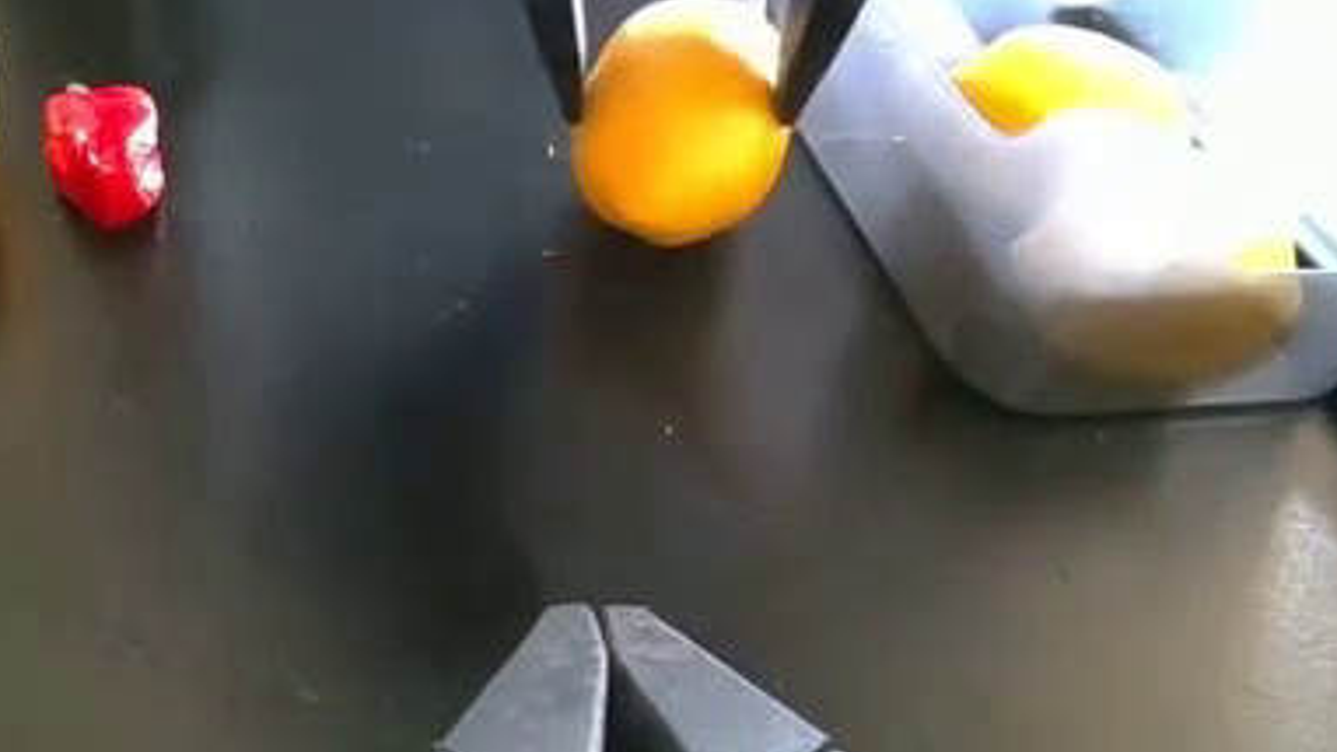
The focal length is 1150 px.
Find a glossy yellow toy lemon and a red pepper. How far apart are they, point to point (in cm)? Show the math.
Glossy yellow toy lemon: pixel (1051, 71), depth: about 29.1 cm
Red pepper: pixel (103, 120), depth: about 27.1 cm
Offset in the image plane: about 23.7 cm
Depth offset = 29.1 - 27.1 = 2.0 cm
Total distance = sqrt(offset in the image plane^2 + depth offset^2) = sqrt(23.7^2 + 2.0^2) = 23.8 cm
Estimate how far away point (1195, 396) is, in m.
0.286
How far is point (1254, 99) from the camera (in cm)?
35.4
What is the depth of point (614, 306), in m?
0.289
